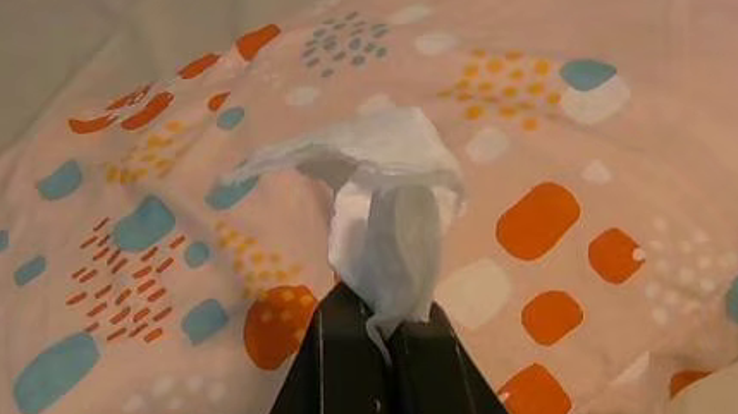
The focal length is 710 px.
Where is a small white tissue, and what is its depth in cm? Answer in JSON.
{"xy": [391, 237], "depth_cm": 9.2}
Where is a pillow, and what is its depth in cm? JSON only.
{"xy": [69, 337], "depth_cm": 29.0}
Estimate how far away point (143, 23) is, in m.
0.694
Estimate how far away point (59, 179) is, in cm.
36.1
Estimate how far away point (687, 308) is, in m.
0.278
